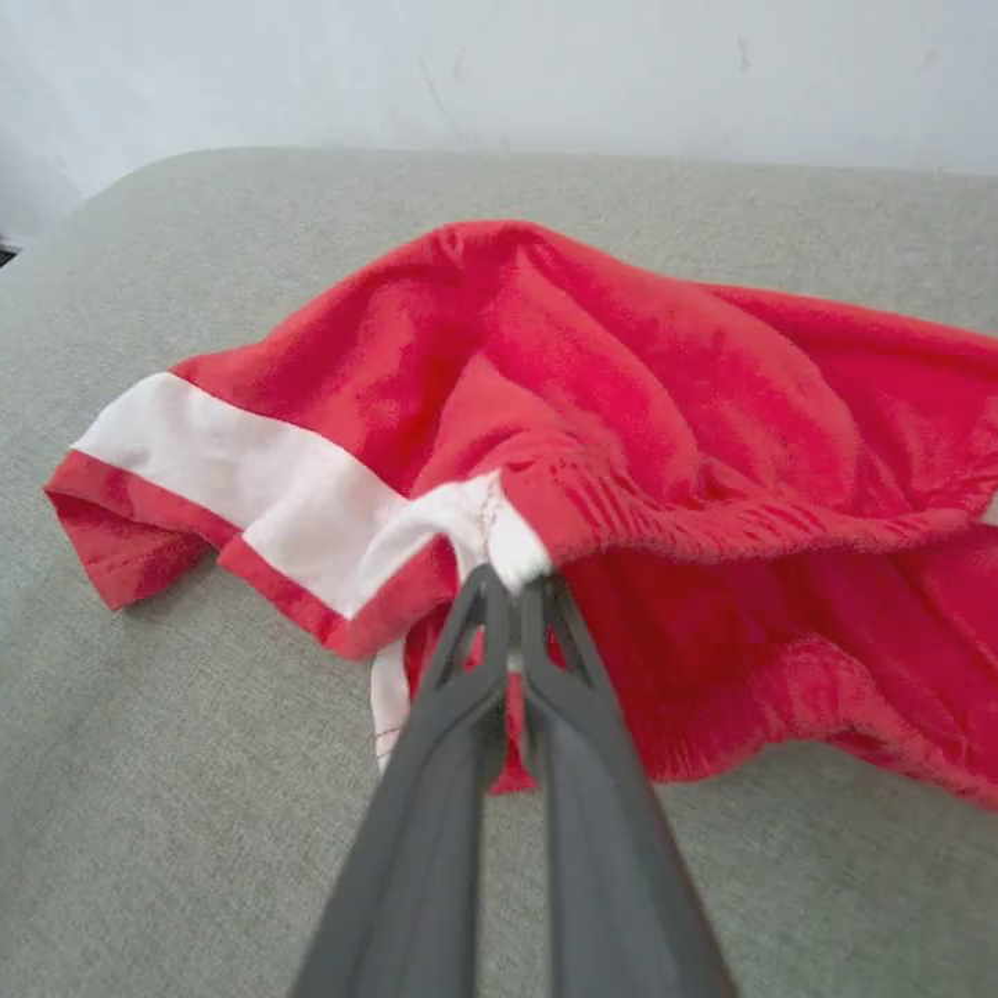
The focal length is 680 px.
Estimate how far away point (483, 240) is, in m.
0.192
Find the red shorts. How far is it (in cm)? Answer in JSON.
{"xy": [715, 417], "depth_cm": 16.6}
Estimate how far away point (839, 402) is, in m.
0.163
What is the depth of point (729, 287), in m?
0.192
